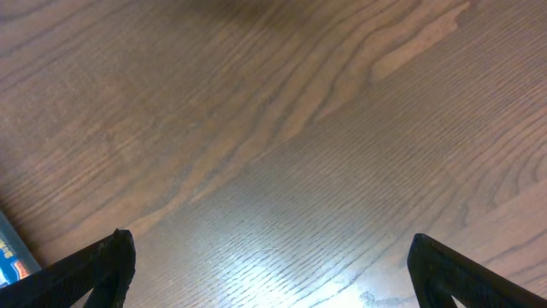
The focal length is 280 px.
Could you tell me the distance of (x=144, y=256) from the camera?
11.29 inches

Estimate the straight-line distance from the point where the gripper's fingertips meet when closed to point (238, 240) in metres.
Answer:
0.20

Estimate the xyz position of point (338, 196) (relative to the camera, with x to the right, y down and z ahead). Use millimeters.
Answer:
(70, 45, 284)

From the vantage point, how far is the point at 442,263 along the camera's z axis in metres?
0.08

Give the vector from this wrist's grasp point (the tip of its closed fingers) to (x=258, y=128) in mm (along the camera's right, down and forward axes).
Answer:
(-12, -59, 183)

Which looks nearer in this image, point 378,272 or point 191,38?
point 191,38

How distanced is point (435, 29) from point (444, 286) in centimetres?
27.7

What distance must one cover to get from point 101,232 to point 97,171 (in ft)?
0.21

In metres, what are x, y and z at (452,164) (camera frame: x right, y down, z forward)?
(0.187, 0.012, 0.284)

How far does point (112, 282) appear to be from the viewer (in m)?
0.08

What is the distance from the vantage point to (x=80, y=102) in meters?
0.27

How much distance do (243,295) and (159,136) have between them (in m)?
0.19

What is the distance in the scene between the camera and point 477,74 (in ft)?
0.91

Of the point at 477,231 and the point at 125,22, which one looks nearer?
the point at 125,22

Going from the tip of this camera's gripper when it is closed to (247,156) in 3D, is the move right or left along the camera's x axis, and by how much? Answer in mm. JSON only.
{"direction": "left", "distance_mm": 23}

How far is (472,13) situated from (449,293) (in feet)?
1.00

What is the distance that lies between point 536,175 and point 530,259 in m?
0.09

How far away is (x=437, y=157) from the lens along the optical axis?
0.928ft

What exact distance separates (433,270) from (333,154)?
7.99 inches

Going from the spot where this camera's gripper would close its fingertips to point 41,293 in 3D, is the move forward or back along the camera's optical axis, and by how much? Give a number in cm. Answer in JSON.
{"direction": "back", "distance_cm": 3.6}

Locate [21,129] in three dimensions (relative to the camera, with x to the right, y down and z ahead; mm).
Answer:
(-249, -23, 275)

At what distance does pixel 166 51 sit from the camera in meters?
0.27

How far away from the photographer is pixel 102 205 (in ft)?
0.93

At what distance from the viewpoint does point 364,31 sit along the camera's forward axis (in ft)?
0.89
